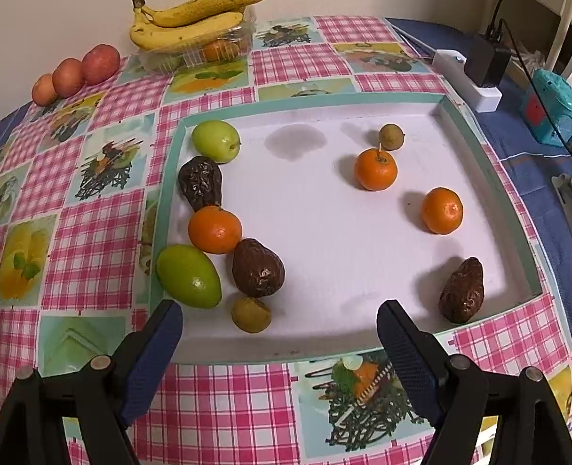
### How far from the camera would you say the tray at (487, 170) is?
From where the picture was taken, the tray at (487, 170) is about 21.8 cm away.

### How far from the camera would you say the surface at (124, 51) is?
From where the picture was taken, the surface at (124, 51) is about 43.1 cm away.

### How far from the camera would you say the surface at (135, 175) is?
From where the picture was taken, the surface at (135, 175) is about 27.4 cm away.

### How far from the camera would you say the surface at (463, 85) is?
From where the picture was taken, the surface at (463, 85) is about 29.4 cm away.

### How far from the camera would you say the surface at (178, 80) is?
From where the picture was taken, the surface at (178, 80) is about 34.8 cm away.

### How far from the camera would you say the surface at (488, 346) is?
From where the picture was taken, the surface at (488, 346) is about 16.9 cm away.

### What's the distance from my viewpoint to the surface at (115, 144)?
Looking through the camera, the surface at (115, 144) is about 30.2 cm away.

